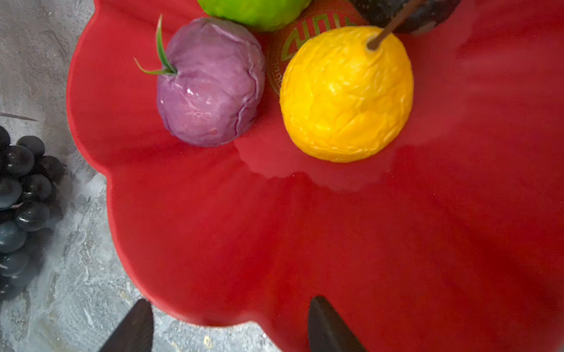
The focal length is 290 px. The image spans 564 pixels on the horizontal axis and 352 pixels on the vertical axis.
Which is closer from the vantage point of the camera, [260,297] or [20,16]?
[260,297]

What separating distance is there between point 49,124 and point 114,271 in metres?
0.127

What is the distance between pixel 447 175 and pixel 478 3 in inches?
2.96

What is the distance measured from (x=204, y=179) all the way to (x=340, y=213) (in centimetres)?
6.8

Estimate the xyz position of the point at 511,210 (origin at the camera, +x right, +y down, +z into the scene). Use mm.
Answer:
(73, 10, 111)

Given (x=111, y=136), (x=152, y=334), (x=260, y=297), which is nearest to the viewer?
(x=152, y=334)

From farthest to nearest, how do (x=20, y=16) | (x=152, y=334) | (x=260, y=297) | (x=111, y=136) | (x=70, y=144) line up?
(x=20, y=16)
(x=70, y=144)
(x=111, y=136)
(x=260, y=297)
(x=152, y=334)

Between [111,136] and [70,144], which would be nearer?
[111,136]

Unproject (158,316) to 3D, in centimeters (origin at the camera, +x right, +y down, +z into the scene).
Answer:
(-7.4, 7.7, 16.8)

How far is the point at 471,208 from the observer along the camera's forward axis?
11.8cm

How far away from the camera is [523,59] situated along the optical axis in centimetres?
12.8

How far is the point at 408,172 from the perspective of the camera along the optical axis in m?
0.140

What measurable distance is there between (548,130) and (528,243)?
0.043m

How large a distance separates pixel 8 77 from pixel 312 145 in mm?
289

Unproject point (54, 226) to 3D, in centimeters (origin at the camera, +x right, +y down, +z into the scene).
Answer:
(-16.9, 3.6, 19.2)

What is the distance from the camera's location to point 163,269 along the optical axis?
11.8 centimetres

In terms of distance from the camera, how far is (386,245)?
126mm

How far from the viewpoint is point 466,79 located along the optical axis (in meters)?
0.140

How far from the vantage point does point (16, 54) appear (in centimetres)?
22.0

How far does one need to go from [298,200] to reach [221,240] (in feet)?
0.138

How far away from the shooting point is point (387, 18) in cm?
11.9

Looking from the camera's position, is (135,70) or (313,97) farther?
(135,70)

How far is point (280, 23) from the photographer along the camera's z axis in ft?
0.449
